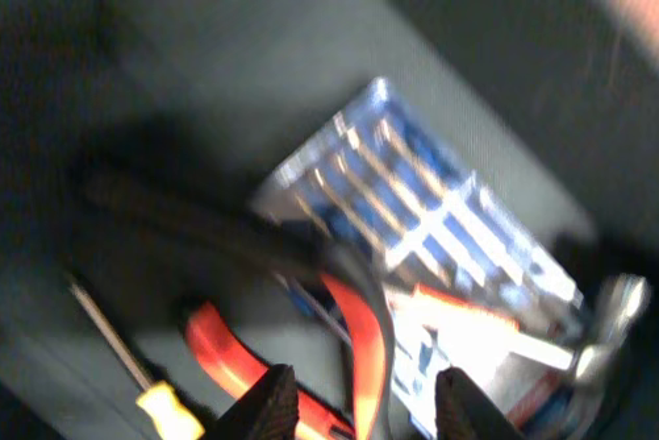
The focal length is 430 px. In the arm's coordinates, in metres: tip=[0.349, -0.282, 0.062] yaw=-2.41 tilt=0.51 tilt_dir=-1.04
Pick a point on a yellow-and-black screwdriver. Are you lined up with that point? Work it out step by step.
Yellow-and-black screwdriver: at (175, 422)
Where the gripper would land: (356, 361)
Error right in the image: about -0.058 m
Error up in the image: about -0.027 m
Image right, in the arm's axes = (cos(yaw), sin(yaw)) = (cos(-2.41), sin(-2.41)) = (-0.744, -0.668)
Image up, in the arm's axes = (-sin(yaw), cos(yaw)) = (0.668, -0.744)
Move = error right * image right + error up * image up = -0.058 * (-0.744, -0.668) + (-0.027) * (0.668, -0.744) = (0.025, 0.059) m
Goal = tip + move = (0.349, -0.282) + (0.025, 0.059) = (0.374, -0.223) m
Length of the move = sqrt(0.025^2 + 0.059^2) = 0.064 m
Lined up (within 0.02 m)? 0.064 >= 0.02, so no
